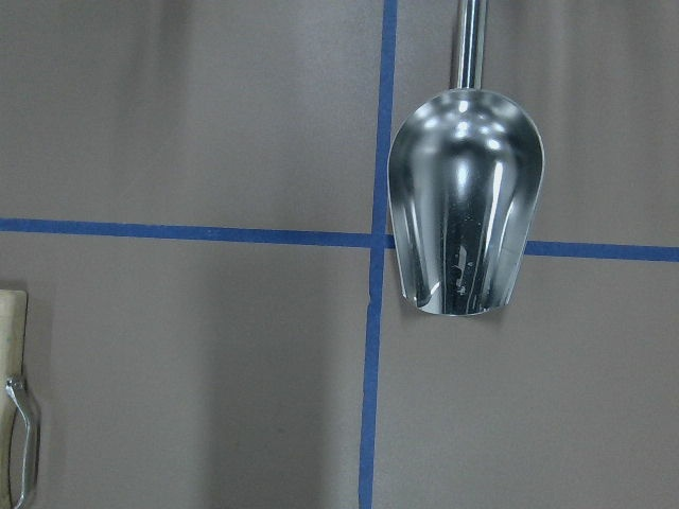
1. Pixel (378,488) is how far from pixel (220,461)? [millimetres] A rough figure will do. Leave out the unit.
113
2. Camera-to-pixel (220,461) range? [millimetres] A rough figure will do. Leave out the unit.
349
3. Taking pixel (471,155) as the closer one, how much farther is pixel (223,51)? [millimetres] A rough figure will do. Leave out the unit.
61
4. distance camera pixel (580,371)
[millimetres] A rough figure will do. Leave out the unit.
332
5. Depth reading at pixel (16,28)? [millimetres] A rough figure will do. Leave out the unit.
375
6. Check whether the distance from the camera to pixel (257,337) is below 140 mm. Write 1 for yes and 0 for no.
0
